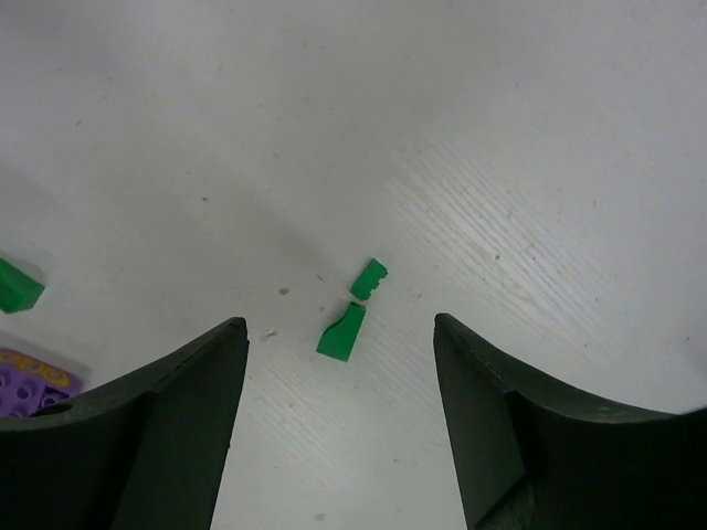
Starting from the middle of the photo, should the arm slide right or left to touch the purple lego at (x=33, y=385)?
(A) right (B) left
(B) left
Putting the purple lego at (x=33, y=385) and the green lego at (x=337, y=341) in a lunchbox without changing their sideways order in the image, on which side does the purple lego at (x=33, y=385) end up: right or left?
(A) right (B) left
(B) left
